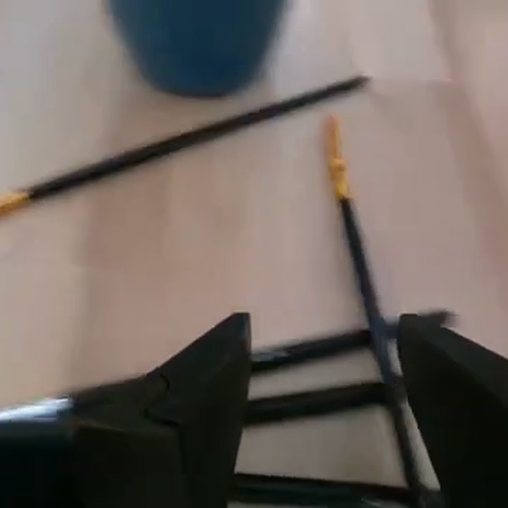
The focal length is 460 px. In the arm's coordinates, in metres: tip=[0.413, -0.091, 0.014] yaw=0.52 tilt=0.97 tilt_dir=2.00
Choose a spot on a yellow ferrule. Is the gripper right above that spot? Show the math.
Yellow ferrule: at (340, 181)
Where the gripper would land: (316, 363)
Offset right in the picture ≈ 0.011 m
Offset up in the picture ≈ 0.064 m
Picture right, in the arm's axes = (cos(yaw), sin(yaw)) = (cos(0.52), sin(0.52)) = (0.868, 0.497)
Picture up, in the arm's axes = (-sin(yaw), cos(yaw)) = (-0.497, 0.868)
Move = offset right · picture right + offset up · picture up = 0.011 · (0.868, 0.497) + 0.064 · (-0.497, 0.868) = (-0.022, 0.061) m
New position = tip + move = (0.413, -0.091) + (-0.022, 0.061) = (0.391, -0.030) m
Length of the move = √((-0.022)² + 0.061²) = 0.065 m
Lined up (within 0.02 m)? 0.065 ≥ 0.02, so no
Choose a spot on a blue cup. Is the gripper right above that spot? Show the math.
Blue cup: at (198, 44)
Where the gripper would land: (316, 363)
Offset right in the picture ≈ -0.041 m
Offset up in the picture ≈ 0.098 m
Picture right, in the arm's axes = (cos(yaw), sin(yaw)) = (cos(0.52), sin(0.52)) = (0.868, 0.497)
Picture up, in the arm's axes = (-sin(yaw), cos(yaw)) = (-0.497, 0.868)
Move = offset right · picture right + offset up · picture up = -0.041 · (0.868, 0.497) + 0.098 · (-0.497, 0.868) = (-0.084, 0.065) m
New position = tip + move = (0.413, -0.091) + (-0.084, 0.065) = (0.329, -0.026) m
Length of the move = √((-0.084)² + 0.065²) = 0.106 m
Lined up (within 0.02 m)? 0.106 ≥ 0.02, so no
